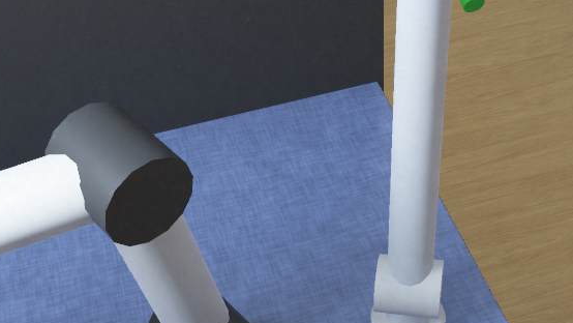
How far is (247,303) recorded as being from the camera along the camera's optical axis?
4.476 feet

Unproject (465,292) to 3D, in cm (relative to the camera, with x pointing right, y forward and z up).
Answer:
(24.6, 135.1, -17.9)

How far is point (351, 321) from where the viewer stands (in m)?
1.331

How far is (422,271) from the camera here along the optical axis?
119.9cm

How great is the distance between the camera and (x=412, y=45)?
3.374 ft

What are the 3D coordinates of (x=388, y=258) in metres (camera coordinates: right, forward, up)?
(0.125, 1.214, -0.119)

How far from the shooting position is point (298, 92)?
5.387 feet

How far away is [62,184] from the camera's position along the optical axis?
0.917 metres

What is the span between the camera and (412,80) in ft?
3.449

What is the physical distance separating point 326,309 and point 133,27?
1.634ft

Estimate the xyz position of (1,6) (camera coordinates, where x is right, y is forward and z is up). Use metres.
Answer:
(-0.391, 1.386, 0.213)

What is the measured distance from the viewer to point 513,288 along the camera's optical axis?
7.442 ft

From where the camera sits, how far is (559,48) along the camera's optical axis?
112.70 inches
